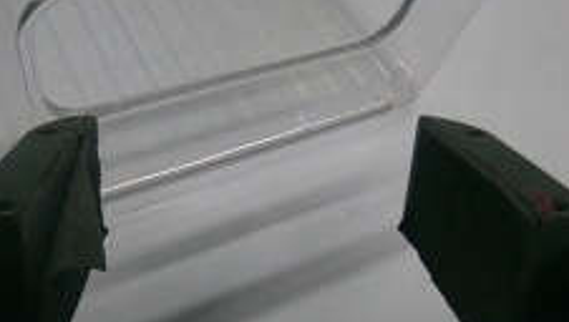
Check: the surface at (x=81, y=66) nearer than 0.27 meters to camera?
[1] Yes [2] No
1
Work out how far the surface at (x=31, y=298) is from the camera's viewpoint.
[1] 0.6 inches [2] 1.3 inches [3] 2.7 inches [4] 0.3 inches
3
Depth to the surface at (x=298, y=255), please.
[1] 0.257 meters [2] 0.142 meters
2
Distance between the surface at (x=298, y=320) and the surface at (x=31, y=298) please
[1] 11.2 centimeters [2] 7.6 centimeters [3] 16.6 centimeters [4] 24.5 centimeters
2
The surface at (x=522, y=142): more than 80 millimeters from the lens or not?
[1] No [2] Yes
2
